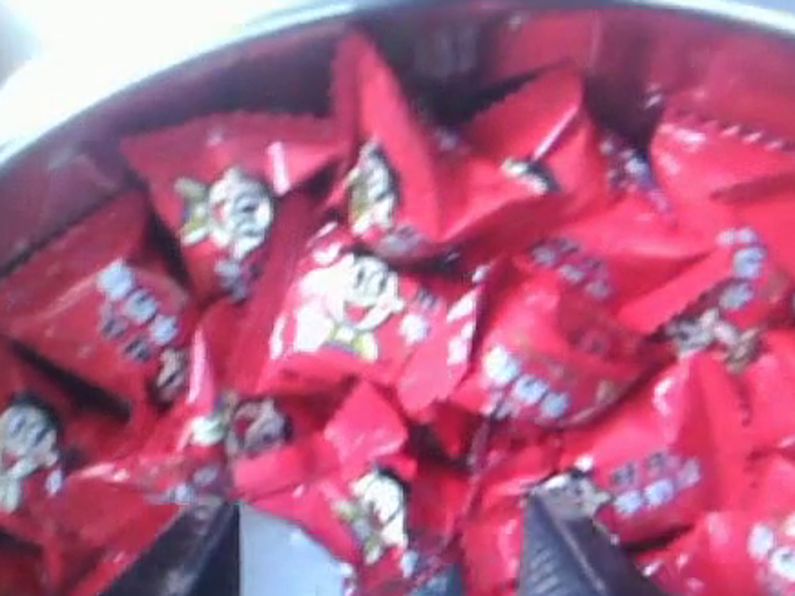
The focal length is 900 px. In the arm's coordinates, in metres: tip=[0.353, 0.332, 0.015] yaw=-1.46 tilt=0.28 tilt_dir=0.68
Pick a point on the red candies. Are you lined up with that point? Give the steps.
Red candies: at (351, 288)
Where the gripper would land: (386, 546)
Offset right in the picture ≈ -0.006 m
Offset up in the picture ≈ 0.036 m
Picture right, in the arm's axes = (cos(yaw), sin(yaw)) = (cos(-1.46), sin(-1.46)) = (0.111, -0.994)
Picture up, in the arm's axes = (-sin(yaw), cos(yaw)) = (0.994, 0.111)
Move = offset right × picture right + offset up × picture up = -0.006 × (0.111, -0.994) + 0.036 × (0.994, 0.111) = (0.035, 0.010) m
Target = tip + move = (0.353, 0.332) + (0.035, 0.010) = (0.388, 0.342) m
Distance to move = √(0.035² + 0.010²) = 0.036 m
Lined up (within 0.02 m)? 0.036 ≥ 0.02, so no
